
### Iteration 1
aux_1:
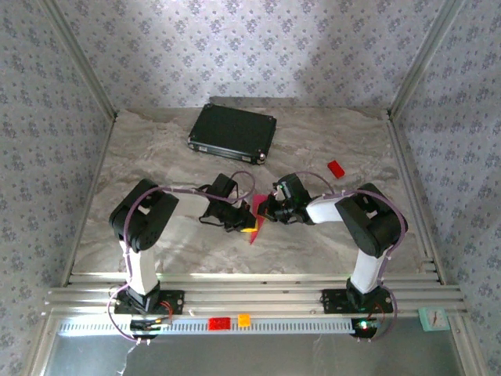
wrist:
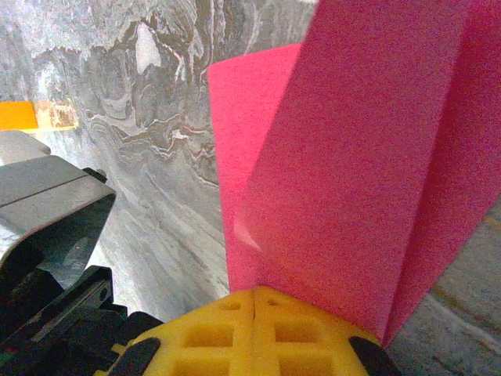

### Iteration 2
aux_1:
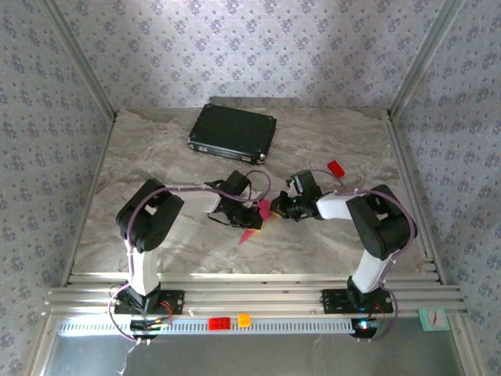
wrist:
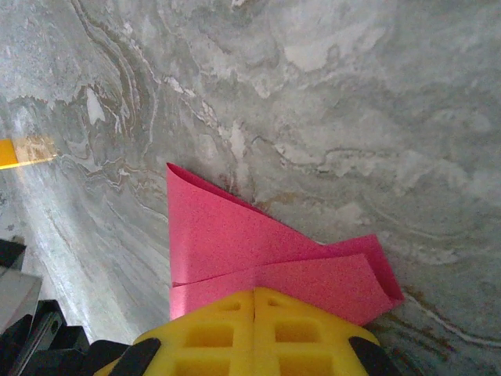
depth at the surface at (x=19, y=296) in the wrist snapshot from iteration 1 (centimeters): 8.7
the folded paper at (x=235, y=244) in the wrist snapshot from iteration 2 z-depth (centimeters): 9.3
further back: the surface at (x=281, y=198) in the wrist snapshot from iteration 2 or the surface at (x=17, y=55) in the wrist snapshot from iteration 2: surface at (x=17, y=55) in the wrist snapshot from iteration 2
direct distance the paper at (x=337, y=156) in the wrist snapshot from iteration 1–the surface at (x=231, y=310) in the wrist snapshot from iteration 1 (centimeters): 4.6
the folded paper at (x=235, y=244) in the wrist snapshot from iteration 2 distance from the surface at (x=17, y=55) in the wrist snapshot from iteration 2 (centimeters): 26.2
